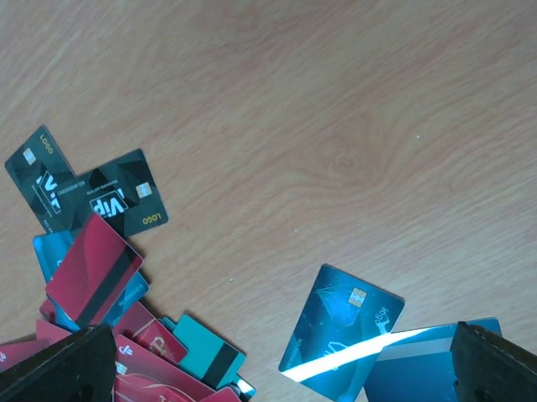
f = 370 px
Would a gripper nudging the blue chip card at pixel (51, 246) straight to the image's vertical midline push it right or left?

right

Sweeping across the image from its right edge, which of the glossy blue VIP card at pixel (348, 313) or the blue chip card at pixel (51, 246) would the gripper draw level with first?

the glossy blue VIP card

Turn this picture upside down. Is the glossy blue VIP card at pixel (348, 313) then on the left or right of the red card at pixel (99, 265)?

left

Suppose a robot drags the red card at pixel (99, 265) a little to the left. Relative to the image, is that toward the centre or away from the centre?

away from the centre

